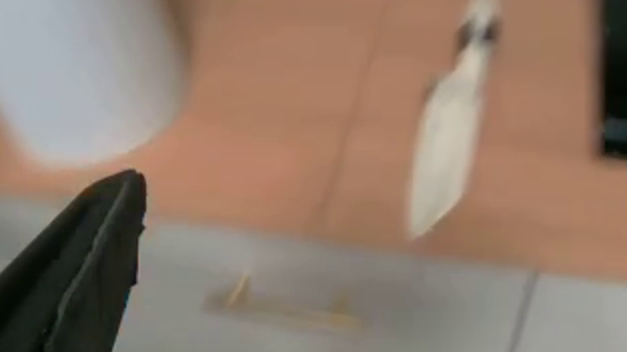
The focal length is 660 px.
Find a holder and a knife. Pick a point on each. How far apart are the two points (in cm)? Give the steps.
Holder: pixel (37, 7), depth ≈ 41.9 cm
Knife: pixel (449, 145), depth ≈ 47.1 cm
Difference across the image ≈ 28.7 cm
Depth difference = 47.1 - 41.9 = 5.2 cm
Straight-line distance = √(difference across the image² + depth difference²) = √(28.7² + 5.2²) = 29.2 cm
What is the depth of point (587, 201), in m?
0.438
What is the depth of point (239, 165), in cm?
48.5
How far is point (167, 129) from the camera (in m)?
0.516
